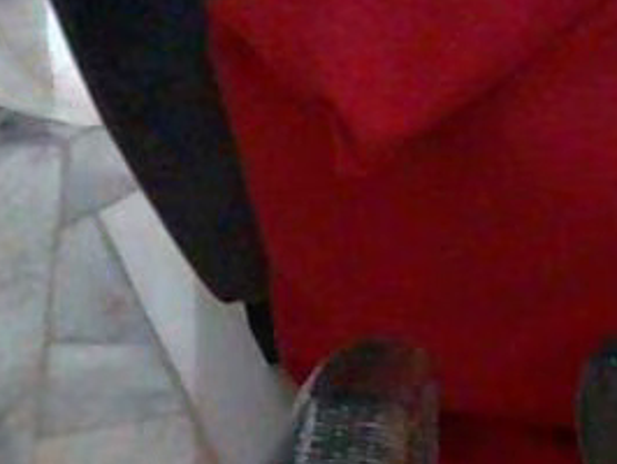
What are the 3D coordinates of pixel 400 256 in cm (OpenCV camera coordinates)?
(3.9, 1.1, 39.4)

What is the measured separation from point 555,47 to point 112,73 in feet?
0.791

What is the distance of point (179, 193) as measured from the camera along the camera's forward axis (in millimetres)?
535

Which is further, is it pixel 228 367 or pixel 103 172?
pixel 103 172

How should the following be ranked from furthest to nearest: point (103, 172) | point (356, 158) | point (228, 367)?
1. point (103, 172)
2. point (228, 367)
3. point (356, 158)

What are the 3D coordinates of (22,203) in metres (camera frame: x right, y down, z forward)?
(-0.239, -0.022, 0.838)

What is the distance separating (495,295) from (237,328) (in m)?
0.355

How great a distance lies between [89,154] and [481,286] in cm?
56.5

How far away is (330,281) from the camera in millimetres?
431

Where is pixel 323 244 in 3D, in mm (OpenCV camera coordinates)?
(7, 7, 418)

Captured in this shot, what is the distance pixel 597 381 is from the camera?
95mm

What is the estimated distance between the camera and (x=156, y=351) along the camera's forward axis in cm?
71.0

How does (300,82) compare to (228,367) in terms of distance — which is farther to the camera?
(228,367)

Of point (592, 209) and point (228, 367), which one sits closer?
point (592, 209)

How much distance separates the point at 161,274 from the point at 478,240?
436 millimetres

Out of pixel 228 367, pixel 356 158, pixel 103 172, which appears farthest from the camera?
pixel 103 172

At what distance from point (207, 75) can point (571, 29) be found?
0.675 feet

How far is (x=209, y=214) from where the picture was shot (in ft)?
1.784

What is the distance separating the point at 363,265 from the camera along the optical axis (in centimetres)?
41.0

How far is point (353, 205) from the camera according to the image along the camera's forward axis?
1.277 feet

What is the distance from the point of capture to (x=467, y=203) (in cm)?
36.2

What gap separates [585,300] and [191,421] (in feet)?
1.167

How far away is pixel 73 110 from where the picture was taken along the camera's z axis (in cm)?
92.4
